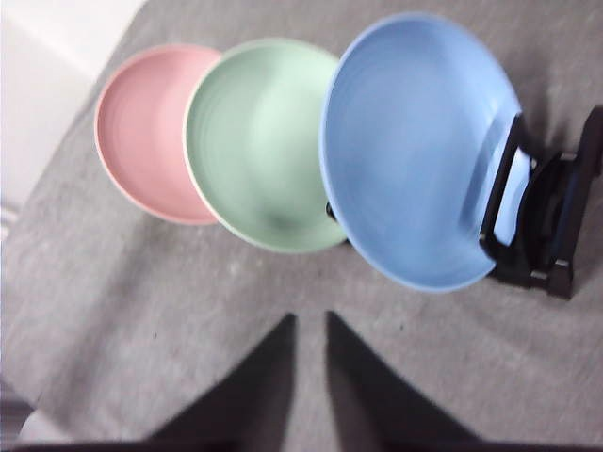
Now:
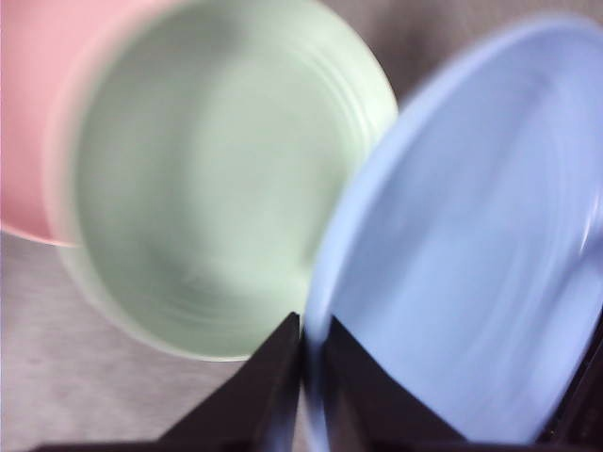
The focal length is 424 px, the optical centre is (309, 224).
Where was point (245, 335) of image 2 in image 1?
[296, 241]
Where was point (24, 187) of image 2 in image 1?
[158, 191]
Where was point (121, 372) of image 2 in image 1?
[219, 325]
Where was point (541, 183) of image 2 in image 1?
[447, 90]
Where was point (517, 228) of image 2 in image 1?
[439, 116]
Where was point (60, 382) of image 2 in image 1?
[176, 346]
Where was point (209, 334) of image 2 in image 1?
[272, 237]
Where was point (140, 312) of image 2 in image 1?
[230, 216]
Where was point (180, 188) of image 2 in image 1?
[247, 154]
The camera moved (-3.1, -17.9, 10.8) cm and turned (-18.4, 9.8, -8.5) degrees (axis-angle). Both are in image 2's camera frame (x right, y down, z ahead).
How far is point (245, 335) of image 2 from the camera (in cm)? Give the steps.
Match in image 1: (296, 241)
Lens distortion: small
With the camera's turn undone = (296, 241) rotated by (18.4, -9.8, 8.5) degrees = (228, 93)
Disparity in y = 93 - 335 = -242 px
Pixels from centre = 93 - 224 = -131 px
Depth = (focal length · move down - pixels from centre · move ahead) / disparity = (424 · (-17.9) - (-131) · 10.8) / (-242) = (-7589.6 - (-1414.8)) / (-242) = -6174.8 / (-242) = 25.5 cm
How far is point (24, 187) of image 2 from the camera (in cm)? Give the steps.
Match in image 1: (158, 191)
Lens distortion: small
With the camera's turn undone = (158, 191) rotated by (18.4, -9.8, 8.5) degrees = (69, 3)
Disparity in y = 3 - 187 = -184 px
Pixels from centre = 3 - 224 = -221 px
Depth = (focal length · move down - pixels from centre · move ahead) / disparity = (424 · (-17.9) - (-221) · 10.8) / (-184) = (-7589.6 - (-2386.8)) / (-184) = -5202.8 / (-184) = 28.3 cm
